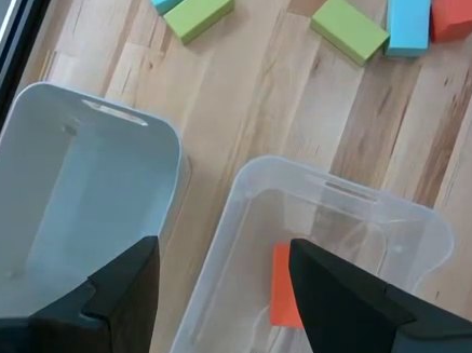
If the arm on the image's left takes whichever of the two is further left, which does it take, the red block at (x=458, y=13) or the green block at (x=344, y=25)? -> the green block
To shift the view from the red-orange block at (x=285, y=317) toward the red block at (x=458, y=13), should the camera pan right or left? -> right
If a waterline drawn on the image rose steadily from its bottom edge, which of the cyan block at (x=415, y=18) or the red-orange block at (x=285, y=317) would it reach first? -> the red-orange block
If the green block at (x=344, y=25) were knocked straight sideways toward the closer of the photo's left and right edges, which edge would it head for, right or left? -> right
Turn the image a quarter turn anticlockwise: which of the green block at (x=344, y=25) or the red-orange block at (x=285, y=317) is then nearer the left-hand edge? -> the green block
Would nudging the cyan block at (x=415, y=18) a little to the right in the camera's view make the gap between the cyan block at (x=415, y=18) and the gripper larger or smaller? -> larger
